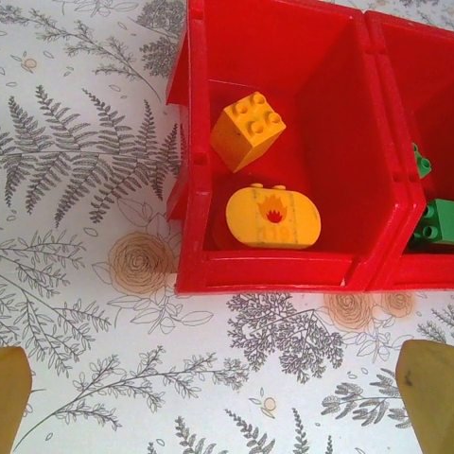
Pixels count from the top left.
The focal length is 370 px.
[request] Say whether the green lego near (449, 222) is less than 160 millimetres from the pincer tips. (yes/no)
[reply] no
